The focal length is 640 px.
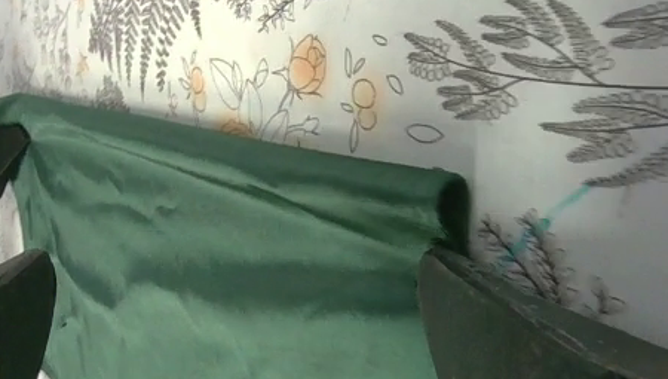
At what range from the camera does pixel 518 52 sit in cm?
13.4

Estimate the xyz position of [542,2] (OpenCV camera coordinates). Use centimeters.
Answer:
(3.9, -3.6, 12.8)

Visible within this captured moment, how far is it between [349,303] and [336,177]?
0.117 feet

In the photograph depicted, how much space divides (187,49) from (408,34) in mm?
122

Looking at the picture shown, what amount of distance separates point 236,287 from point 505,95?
0.13 m

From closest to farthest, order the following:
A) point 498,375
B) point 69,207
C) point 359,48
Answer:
point 498,375 < point 359,48 < point 69,207

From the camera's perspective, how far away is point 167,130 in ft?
0.88

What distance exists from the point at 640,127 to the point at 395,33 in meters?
0.06

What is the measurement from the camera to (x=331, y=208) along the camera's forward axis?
178 millimetres

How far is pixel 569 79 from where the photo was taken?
0.413ft

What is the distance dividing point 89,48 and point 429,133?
25.6cm

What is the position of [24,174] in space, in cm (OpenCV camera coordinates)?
(-25.9, -1.2, 50.7)

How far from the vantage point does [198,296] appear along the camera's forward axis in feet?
0.85

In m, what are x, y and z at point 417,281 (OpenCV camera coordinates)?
(0.019, 0.022, 0.157)

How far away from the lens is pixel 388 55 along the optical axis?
0.16m

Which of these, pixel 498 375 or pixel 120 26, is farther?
pixel 120 26

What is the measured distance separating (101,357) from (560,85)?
0.34m

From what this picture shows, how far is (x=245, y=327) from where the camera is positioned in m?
0.23

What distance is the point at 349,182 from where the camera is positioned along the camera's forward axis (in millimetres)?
171

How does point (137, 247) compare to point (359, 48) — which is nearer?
point (359, 48)

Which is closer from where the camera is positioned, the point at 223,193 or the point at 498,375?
the point at 498,375

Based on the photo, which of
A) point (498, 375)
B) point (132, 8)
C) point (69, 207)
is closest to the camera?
point (498, 375)

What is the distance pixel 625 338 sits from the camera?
0.10m
